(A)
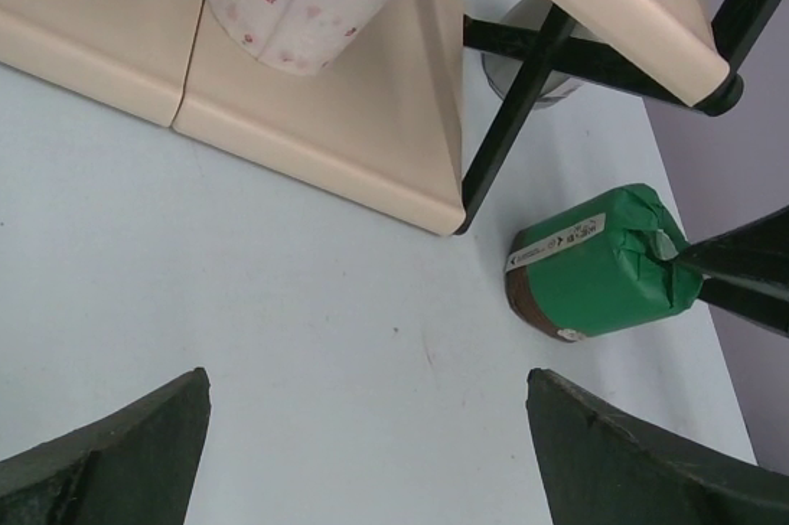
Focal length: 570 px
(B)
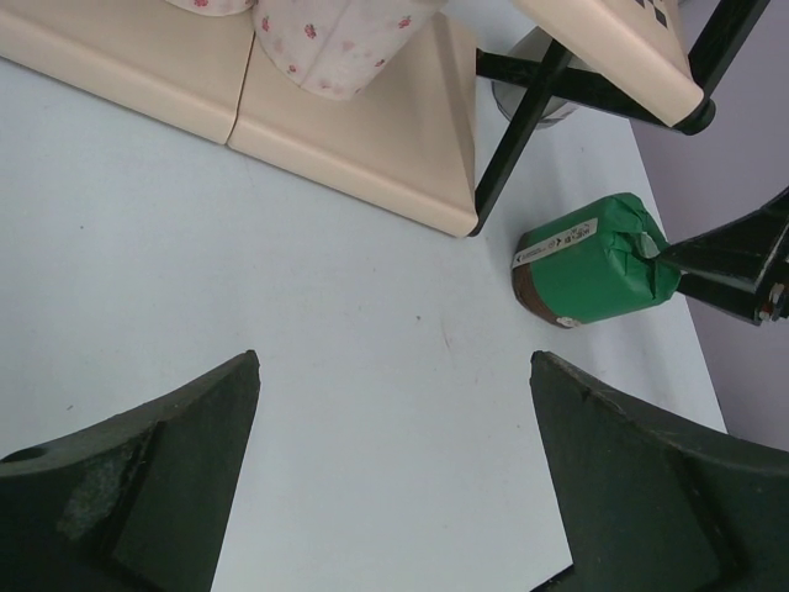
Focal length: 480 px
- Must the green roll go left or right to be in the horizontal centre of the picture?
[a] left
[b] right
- a
